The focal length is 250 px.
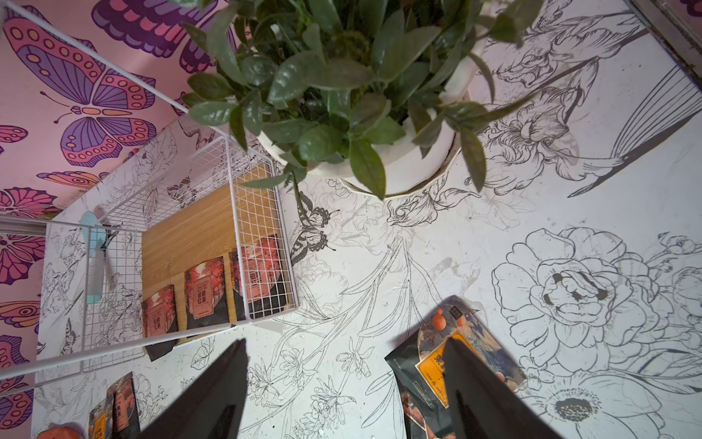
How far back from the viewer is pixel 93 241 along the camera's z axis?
0.51 m

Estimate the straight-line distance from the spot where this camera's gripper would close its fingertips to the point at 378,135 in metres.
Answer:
0.08

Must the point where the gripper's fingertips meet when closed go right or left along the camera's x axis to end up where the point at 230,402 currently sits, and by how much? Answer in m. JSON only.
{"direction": "left", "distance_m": 0.039}

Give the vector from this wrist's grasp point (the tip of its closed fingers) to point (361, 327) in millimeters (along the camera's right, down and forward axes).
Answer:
(18, 62, 172)

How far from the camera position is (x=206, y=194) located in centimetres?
40.3

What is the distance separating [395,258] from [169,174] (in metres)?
0.44

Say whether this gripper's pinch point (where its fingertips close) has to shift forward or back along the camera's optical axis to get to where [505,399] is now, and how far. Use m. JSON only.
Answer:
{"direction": "back", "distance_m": 0.030}

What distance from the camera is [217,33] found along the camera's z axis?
105mm

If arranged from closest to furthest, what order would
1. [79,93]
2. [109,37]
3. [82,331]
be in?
1. [109,37]
2. [82,331]
3. [79,93]

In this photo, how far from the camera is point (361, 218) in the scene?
28.7 centimetres

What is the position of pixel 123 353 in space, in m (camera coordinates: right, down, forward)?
(-0.387, 0.226, 0.431)

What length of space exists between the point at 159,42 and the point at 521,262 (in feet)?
1.83

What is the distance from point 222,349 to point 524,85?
0.46 meters

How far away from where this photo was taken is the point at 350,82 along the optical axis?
95 mm

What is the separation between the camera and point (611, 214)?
7.77 inches

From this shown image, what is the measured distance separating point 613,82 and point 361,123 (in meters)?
0.26

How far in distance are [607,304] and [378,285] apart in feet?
0.60

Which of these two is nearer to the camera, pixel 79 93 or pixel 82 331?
pixel 82 331

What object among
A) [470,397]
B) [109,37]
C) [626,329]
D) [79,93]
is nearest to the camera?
[470,397]

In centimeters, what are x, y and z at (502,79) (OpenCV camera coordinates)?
(15.8, -12.7, 24.6)

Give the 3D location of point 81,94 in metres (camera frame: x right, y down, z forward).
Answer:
(-0.448, -0.191, 0.418)

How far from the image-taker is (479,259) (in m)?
0.23

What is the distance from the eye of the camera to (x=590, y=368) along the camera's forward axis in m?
0.19

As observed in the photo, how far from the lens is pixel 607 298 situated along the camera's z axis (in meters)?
0.19

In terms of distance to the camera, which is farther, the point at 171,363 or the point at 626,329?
the point at 171,363

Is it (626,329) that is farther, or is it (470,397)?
(626,329)

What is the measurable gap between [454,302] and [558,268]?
8.8 centimetres
